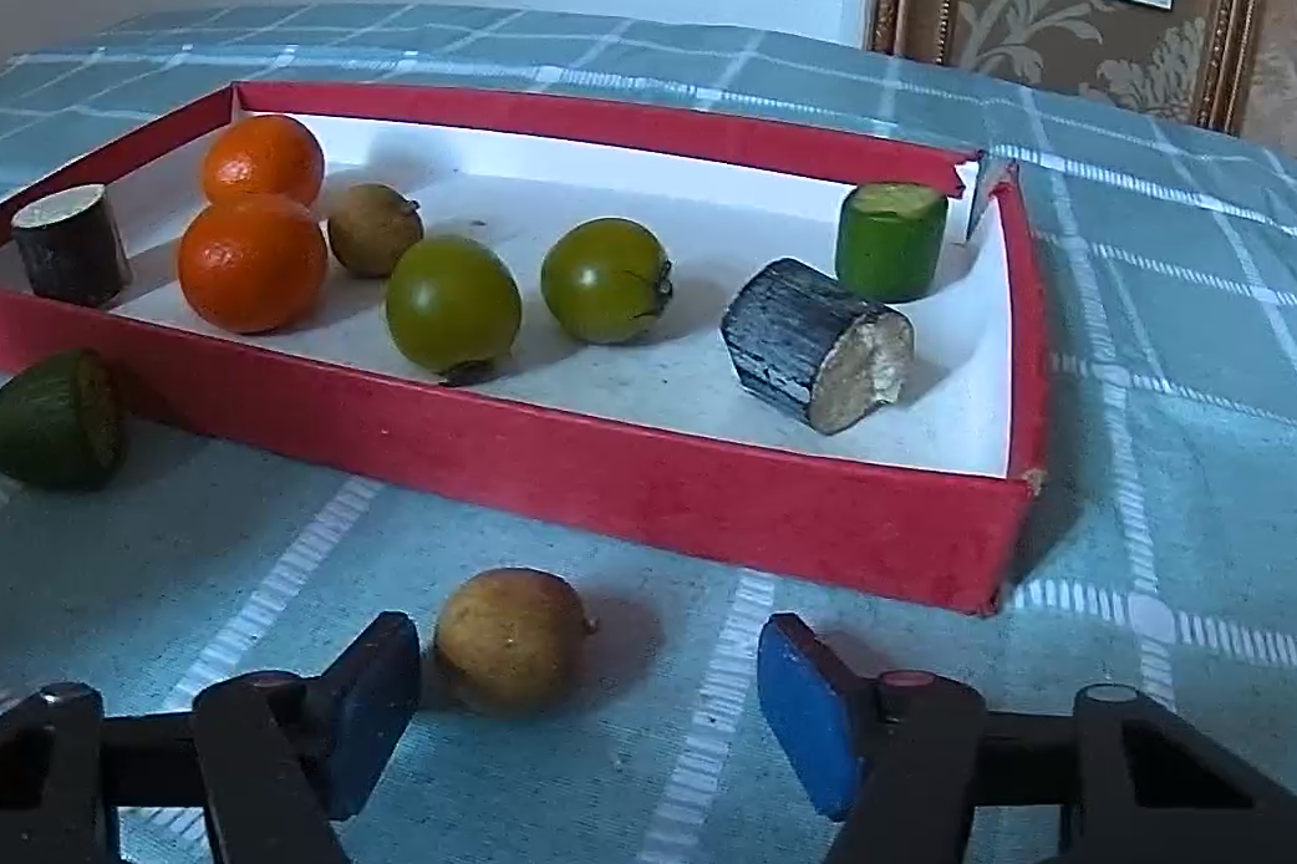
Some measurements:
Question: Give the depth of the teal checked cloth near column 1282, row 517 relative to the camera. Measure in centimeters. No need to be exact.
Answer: ~20 centimeters

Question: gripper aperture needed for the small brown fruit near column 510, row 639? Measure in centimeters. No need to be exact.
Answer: ~3 centimeters

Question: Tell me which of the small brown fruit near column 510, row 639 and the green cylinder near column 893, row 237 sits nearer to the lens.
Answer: the small brown fruit

